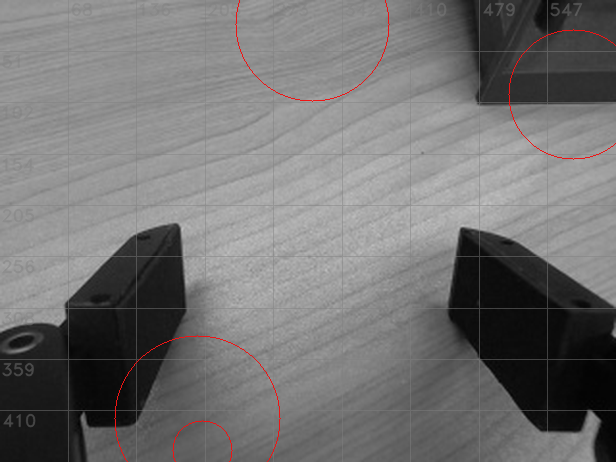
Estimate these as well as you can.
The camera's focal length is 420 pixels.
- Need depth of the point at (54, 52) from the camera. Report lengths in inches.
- Approximately 5.9 inches.
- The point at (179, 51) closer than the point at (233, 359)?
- no
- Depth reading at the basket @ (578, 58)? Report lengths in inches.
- Its depth is about 5.6 inches.
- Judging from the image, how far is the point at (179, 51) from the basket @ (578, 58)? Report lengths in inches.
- Roughly 5.4 inches in a straight line.
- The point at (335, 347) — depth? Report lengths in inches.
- 4.3 inches or so.
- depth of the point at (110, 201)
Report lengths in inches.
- 4.9 inches, roughly.
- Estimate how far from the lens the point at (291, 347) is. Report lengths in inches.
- 4.3 inches.
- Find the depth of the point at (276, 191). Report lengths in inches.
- It's about 5.1 inches away.
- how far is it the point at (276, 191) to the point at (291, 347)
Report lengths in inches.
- 1.9 inches
